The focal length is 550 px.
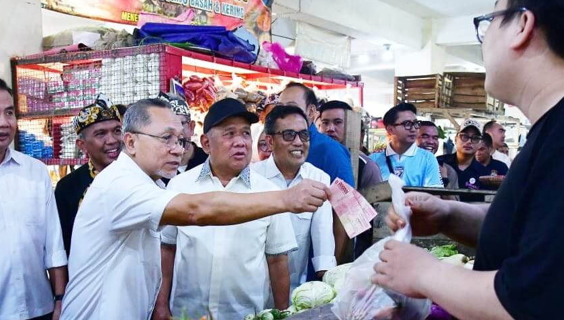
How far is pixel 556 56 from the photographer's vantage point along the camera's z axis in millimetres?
1337

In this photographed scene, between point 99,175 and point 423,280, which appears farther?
point 99,175

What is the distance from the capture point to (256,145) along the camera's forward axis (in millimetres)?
5810

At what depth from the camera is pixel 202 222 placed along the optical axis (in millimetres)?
2306

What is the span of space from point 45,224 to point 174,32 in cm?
253

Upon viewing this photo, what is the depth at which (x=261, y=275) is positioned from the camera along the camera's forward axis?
3.12 meters

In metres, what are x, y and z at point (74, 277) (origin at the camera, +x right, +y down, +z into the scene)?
(-1.03, 0.58, 2.70)

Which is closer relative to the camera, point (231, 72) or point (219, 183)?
point (219, 183)

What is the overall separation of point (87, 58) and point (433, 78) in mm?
7448

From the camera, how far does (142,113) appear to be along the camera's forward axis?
2.73m

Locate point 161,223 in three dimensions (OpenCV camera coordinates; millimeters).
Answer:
(-529, 278, 2396)

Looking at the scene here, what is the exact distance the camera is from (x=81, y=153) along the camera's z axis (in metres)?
5.26

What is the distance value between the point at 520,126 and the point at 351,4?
27.7 feet

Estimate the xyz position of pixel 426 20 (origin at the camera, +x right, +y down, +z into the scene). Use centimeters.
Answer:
(361, -348, 1390)

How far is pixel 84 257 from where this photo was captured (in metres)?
2.64

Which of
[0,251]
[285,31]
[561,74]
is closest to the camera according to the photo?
[561,74]

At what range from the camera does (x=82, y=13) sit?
20.3 feet

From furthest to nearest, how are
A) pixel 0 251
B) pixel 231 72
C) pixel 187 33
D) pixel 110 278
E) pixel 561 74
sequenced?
pixel 231 72 → pixel 187 33 → pixel 0 251 → pixel 110 278 → pixel 561 74

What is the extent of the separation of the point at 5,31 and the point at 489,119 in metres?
11.3

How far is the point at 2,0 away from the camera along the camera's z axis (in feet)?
17.3

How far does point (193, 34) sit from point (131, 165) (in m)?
2.97

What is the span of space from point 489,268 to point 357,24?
10.3 m

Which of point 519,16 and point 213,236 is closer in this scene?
point 519,16
